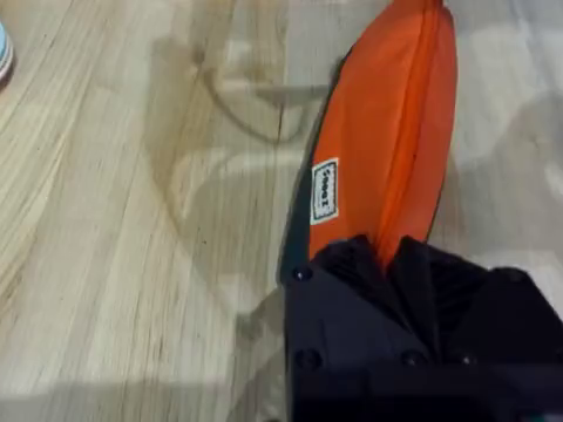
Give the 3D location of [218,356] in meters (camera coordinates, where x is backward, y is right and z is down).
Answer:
(-0.234, -0.035, 0.080)

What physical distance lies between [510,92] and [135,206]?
325 millimetres

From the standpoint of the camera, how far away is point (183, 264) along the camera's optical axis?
0.254m

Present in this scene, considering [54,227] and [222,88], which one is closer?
[54,227]

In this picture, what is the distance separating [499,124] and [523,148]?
2.7 cm

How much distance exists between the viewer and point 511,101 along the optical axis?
368 mm

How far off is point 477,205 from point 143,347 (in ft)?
0.804

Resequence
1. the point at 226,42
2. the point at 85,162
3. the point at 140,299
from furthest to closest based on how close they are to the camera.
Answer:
1. the point at 226,42
2. the point at 85,162
3. the point at 140,299

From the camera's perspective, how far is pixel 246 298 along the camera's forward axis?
0.825ft

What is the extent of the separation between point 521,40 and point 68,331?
44.7cm

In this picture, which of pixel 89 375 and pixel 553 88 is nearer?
pixel 89 375

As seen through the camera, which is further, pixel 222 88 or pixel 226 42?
pixel 226 42

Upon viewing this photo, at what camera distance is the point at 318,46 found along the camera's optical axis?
356 millimetres

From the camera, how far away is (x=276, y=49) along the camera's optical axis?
34.5cm

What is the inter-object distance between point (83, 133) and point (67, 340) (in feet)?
0.438

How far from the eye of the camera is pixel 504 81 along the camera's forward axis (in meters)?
0.378

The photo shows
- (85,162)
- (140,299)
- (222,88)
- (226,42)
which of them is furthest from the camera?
(226,42)

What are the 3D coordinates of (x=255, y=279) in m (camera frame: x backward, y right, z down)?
(-0.257, -0.016, 0.041)

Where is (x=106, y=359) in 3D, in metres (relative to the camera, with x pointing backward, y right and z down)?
(-0.224, -0.093, 0.078)

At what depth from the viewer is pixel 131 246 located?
25.3 cm

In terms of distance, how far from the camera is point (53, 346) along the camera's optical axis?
8.74 inches

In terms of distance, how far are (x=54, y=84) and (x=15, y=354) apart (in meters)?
0.179

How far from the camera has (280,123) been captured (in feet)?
1.027
